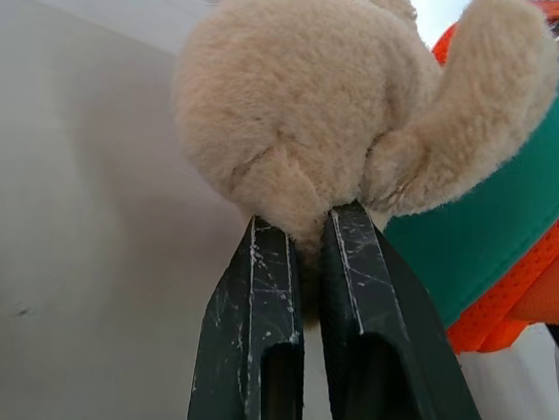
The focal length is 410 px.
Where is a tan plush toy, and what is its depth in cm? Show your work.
Pixel: (345, 114)
Endpoints: (175, 111), (534, 128)
Apparent span = √((534 − 175)² + (128 − 111)²) = 359 px
Real span ≈ 7.1 cm
Distance from the camera = focal length × real span ÷ apparent span = 410 × 7.1 ÷ 359 = 8.1 cm
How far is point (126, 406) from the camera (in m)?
0.096
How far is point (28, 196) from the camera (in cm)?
10.6
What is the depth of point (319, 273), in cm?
7.8
